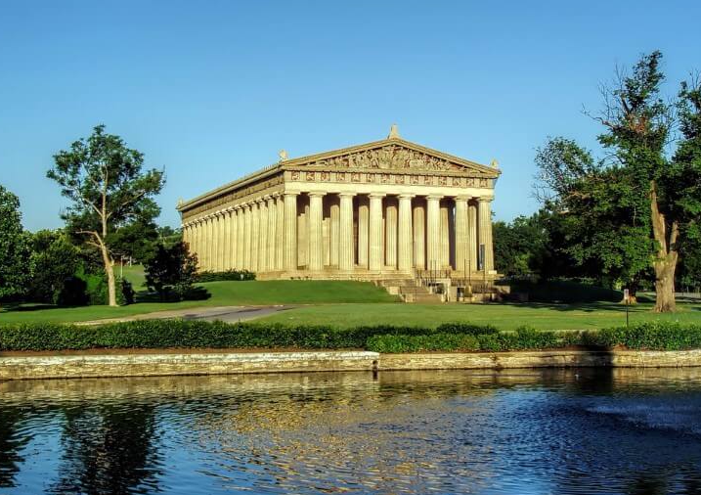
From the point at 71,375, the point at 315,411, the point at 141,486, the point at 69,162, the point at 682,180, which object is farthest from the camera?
the point at 69,162

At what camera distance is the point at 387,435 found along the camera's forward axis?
20.2m

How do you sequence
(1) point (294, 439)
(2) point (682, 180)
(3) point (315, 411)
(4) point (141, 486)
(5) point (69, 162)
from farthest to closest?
(5) point (69, 162) → (2) point (682, 180) → (3) point (315, 411) → (1) point (294, 439) → (4) point (141, 486)

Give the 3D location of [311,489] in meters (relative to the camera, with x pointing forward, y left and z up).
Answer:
(15.32, 0.68, -4.20)

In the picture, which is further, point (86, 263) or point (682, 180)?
point (86, 263)

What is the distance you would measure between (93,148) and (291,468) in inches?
2391

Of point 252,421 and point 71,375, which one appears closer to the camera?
point 252,421

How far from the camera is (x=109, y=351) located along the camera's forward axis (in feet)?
112

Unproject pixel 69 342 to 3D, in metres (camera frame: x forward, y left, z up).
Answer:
(34.33, 10.84, -3.69)

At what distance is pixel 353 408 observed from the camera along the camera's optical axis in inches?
957

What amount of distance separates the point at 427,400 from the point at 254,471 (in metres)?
9.82

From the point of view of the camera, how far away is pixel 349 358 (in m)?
33.7

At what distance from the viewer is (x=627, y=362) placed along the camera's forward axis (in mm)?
34865

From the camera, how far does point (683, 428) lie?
21078 millimetres

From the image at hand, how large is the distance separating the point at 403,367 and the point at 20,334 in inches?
583

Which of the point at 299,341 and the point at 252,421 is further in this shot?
the point at 299,341

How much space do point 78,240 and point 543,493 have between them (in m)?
66.2

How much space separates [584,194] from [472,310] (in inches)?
424

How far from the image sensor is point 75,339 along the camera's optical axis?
34.5 m

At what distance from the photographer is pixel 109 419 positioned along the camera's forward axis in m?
23.1

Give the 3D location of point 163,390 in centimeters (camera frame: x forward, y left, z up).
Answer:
(2846, 599, -460)

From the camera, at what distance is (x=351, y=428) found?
833 inches

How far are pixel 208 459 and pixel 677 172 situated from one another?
4462 cm
